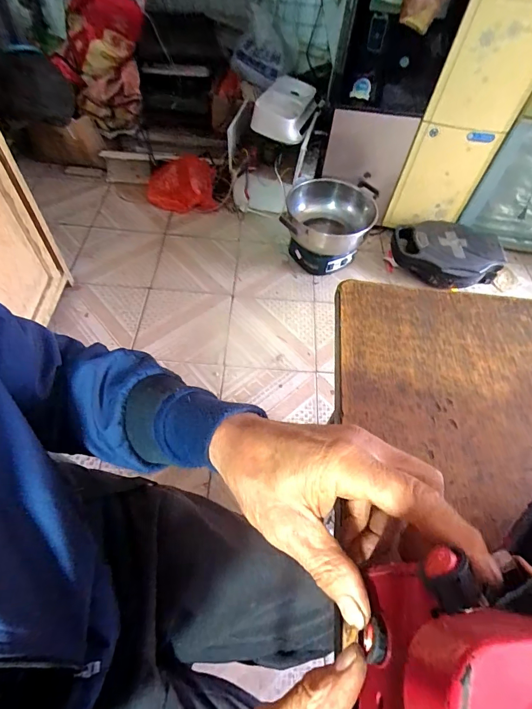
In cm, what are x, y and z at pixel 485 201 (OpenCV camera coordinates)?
(90.7, -63.3, 158.7)

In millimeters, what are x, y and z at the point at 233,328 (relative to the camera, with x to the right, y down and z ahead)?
(-110, -87, 1309)

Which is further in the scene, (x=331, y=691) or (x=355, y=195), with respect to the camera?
(x=355, y=195)

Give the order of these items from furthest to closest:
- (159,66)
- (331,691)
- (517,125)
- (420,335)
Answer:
(159,66)
(517,125)
(420,335)
(331,691)

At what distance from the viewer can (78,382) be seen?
0.325m

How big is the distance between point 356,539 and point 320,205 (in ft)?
4.835

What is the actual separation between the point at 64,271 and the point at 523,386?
1.446 meters

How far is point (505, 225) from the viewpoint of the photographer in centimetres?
174.7

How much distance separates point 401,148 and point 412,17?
1.310ft

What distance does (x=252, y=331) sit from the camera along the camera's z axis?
131.9cm

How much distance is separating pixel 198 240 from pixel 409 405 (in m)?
1.455

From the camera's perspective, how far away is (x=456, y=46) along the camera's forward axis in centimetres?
111.3

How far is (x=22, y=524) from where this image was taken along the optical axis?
255 millimetres

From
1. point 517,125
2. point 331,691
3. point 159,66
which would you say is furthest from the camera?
point 159,66

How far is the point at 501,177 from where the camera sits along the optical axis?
4.938ft

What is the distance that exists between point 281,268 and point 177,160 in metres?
0.684

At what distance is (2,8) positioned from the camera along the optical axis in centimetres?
176.8

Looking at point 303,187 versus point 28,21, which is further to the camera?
point 28,21

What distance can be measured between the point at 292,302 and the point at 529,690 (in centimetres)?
134.4

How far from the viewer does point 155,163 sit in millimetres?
1725

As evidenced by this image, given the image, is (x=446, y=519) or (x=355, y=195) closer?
(x=446, y=519)

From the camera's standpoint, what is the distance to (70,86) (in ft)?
5.637

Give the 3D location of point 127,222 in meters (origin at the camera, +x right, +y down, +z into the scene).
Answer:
(-0.594, -0.564, 1.648)
